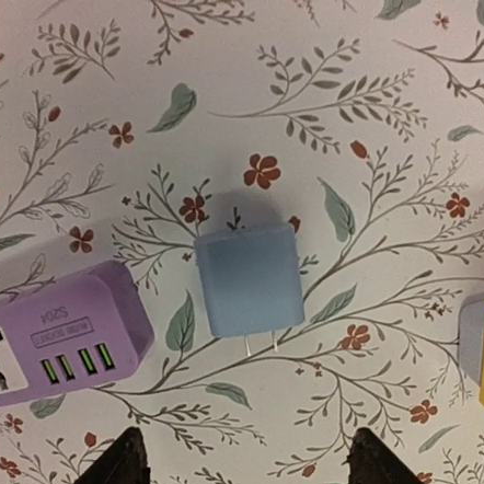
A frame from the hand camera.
<question>If a cursor that belongs on the pale blue plug sat on the purple power strip instead, which way would it be off, right or left?</question>
<answer>Left.</answer>
<question>If a curtain were drawn across the photo starting from the right edge, would the purple power strip be hidden before the centre is?</question>
<answer>No.</answer>
